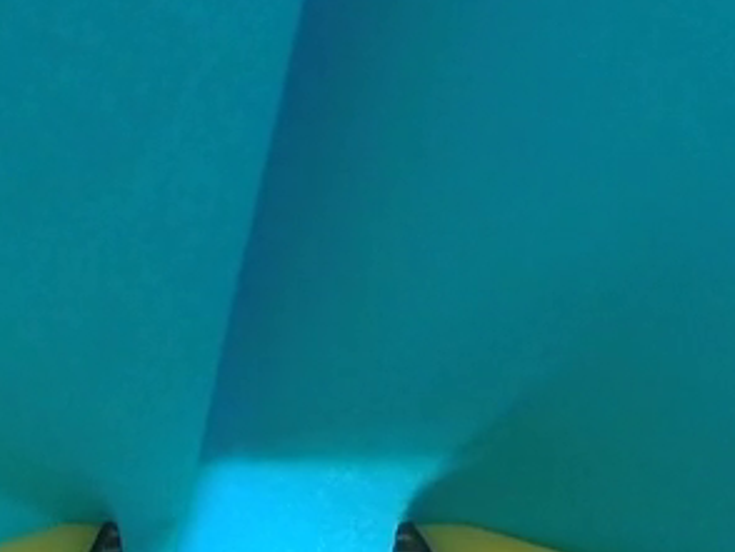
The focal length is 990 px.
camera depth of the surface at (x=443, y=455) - 8.3 cm.
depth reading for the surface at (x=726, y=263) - 6.8 cm.
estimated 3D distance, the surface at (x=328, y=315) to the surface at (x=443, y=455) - 1.5 cm.
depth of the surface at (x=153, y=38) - 7.5 cm.
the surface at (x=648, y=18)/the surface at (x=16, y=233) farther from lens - The surface at (x=16, y=233).
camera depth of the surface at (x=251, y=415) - 8.9 cm.
